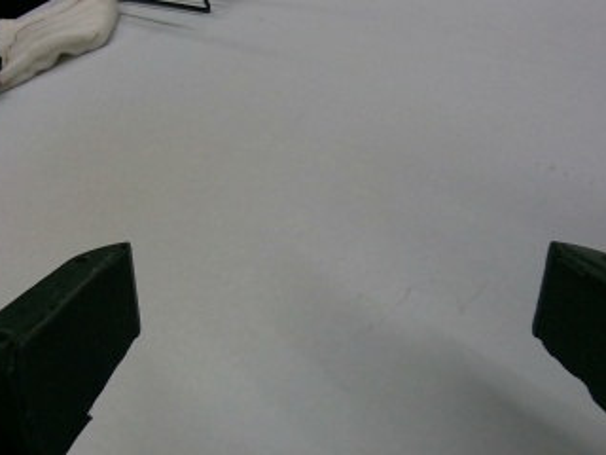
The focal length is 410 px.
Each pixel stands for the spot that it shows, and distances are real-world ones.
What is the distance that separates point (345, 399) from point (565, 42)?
21.5 cm

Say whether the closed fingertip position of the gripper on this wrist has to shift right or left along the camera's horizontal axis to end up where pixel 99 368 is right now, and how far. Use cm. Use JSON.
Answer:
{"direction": "left", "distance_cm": 4.5}

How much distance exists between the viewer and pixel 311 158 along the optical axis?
0.208 m

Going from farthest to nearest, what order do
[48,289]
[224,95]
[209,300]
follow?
[224,95] → [209,300] → [48,289]

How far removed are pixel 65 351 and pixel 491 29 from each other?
0.269 meters

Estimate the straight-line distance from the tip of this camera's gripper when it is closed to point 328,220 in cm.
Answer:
6.8

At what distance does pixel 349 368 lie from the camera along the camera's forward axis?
0.449 ft

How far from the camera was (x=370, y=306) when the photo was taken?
0.150 m

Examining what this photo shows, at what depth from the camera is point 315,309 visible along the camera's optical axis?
0.154 metres

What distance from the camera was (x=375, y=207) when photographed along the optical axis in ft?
0.583

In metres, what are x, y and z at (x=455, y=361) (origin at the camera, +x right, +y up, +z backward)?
(0.048, -0.042, -0.130)

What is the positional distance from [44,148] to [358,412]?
0.918ft

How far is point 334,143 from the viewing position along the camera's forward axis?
0.212 m

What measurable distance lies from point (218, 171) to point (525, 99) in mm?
157

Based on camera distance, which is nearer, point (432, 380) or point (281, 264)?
point (432, 380)

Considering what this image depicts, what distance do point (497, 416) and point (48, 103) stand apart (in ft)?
1.239

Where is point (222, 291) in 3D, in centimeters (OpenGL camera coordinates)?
(-3.3, -2.6, -17.0)

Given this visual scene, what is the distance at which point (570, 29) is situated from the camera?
0.223m

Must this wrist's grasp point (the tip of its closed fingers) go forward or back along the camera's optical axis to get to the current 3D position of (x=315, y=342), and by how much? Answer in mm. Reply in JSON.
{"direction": "forward", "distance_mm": 33}

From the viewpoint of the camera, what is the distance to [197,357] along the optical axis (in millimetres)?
154

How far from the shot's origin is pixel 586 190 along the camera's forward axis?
15.7 cm

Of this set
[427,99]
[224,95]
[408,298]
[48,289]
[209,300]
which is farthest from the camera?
[224,95]

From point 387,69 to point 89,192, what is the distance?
0.620ft

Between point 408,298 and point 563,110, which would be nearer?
point 408,298

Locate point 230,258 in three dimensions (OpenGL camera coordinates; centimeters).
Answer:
(-3.2, -1.4, -18.0)

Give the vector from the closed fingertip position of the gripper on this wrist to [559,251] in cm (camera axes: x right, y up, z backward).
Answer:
(4.4, 0.2, 3.0)

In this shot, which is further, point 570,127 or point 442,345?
point 570,127
